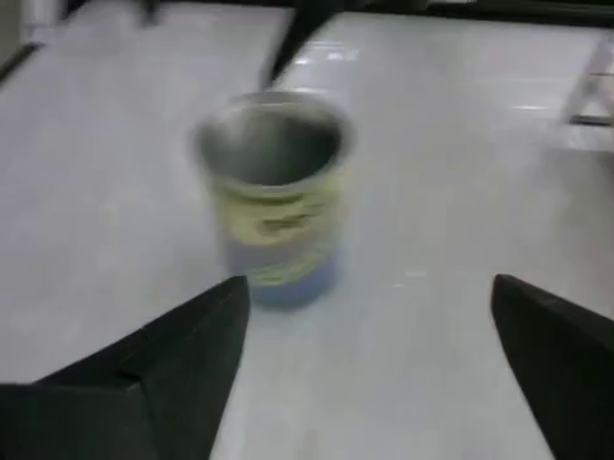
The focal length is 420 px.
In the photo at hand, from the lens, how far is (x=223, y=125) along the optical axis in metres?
0.200

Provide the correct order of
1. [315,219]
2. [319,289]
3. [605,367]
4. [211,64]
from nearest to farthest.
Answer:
1. [605,367]
2. [315,219]
3. [319,289]
4. [211,64]

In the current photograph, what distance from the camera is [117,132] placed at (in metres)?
0.349

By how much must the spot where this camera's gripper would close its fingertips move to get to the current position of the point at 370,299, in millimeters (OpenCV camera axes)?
(18, 23, 136)

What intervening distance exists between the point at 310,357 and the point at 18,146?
0.937ft

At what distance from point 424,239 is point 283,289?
10.4cm

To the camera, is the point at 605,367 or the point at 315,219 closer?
the point at 605,367

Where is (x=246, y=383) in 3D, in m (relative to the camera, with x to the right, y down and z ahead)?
(-0.030, 0.078, 0.214)

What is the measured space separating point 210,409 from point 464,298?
0.639ft

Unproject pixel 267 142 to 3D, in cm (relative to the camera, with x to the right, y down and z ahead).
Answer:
(-1.9, -4.4, 21.1)

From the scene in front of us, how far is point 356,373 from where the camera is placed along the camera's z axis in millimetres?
216

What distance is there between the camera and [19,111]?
37.0 centimetres

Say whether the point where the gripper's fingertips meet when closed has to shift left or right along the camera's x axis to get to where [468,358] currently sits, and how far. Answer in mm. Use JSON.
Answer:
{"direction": "right", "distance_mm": 68}

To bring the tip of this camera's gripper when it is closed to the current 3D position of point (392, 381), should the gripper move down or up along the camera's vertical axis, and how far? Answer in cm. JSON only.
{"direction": "down", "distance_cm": 6.0}

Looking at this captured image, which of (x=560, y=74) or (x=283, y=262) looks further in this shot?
(x=560, y=74)

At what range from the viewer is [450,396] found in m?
0.207

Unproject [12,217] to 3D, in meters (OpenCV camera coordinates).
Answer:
(-0.194, -0.008, 0.290)

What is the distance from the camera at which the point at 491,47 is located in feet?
1.474

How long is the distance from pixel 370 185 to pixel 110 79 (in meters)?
0.271

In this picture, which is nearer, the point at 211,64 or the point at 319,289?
the point at 319,289

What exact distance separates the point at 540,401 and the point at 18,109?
434mm

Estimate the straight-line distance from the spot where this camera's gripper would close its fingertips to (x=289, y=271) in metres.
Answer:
0.111

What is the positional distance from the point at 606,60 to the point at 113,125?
1.667 feet

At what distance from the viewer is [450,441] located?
7.64 inches

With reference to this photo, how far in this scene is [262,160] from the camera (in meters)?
0.213

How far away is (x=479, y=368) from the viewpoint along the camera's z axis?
8.47 inches

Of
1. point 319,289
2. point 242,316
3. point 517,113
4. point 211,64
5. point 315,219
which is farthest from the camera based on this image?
point 211,64
